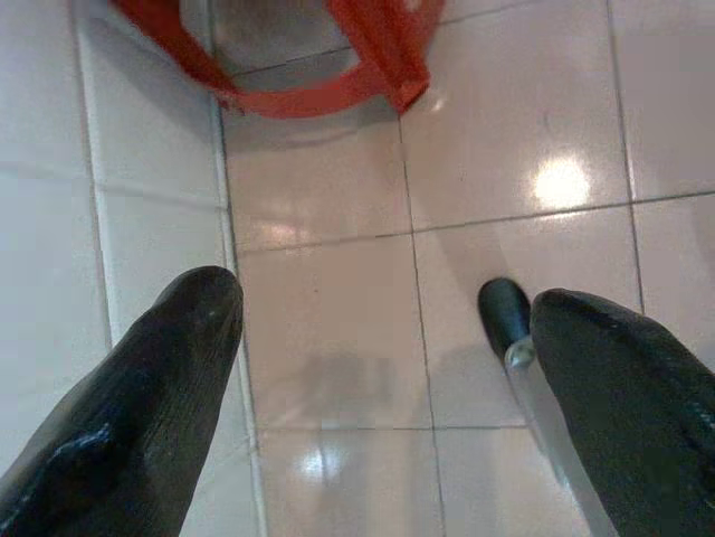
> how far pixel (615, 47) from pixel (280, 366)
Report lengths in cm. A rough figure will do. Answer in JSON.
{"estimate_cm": 65}
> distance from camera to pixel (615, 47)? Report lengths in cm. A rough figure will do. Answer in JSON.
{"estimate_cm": 57}
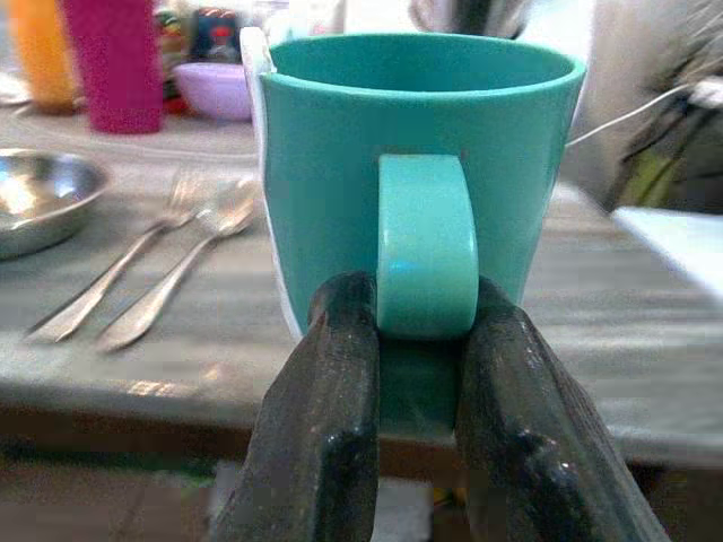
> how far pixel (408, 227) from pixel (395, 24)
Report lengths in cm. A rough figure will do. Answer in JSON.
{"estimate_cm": 57}
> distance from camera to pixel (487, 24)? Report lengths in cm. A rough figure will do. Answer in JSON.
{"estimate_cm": 51}
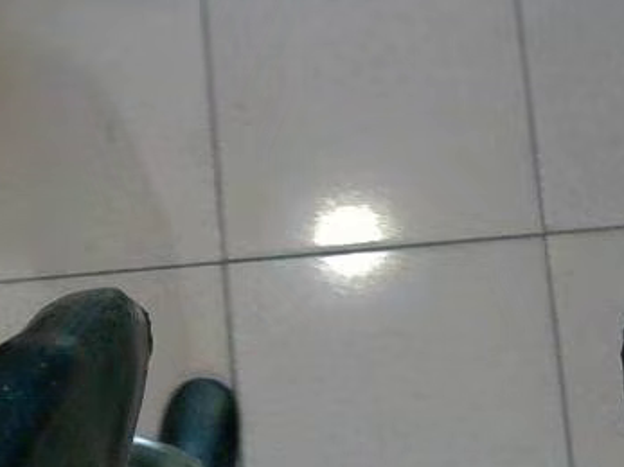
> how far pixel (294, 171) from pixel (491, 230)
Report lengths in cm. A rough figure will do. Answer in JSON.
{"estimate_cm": 19}
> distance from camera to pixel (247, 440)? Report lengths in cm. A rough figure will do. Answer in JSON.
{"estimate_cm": 63}
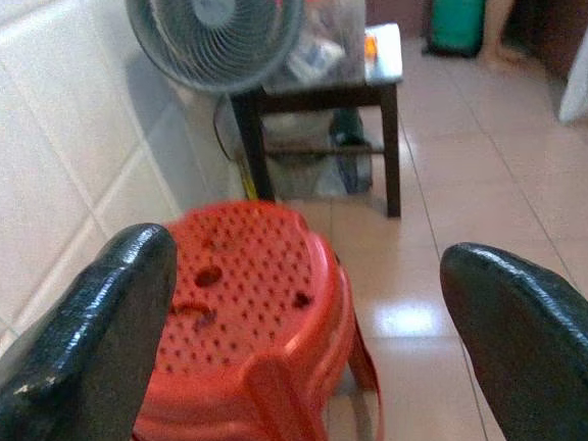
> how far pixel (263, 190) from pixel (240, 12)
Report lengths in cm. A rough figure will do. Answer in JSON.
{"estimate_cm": 35}
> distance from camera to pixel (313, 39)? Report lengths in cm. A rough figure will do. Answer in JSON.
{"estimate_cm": 83}
